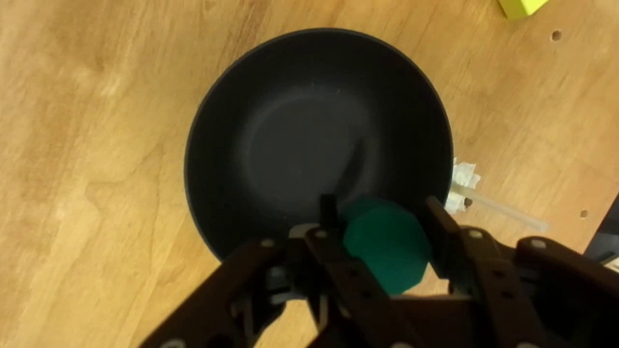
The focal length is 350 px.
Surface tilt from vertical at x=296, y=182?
about 88 deg

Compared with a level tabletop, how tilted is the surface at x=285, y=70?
about 66 deg

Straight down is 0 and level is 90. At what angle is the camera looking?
about 16 deg

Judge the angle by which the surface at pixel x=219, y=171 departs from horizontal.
about 62 deg

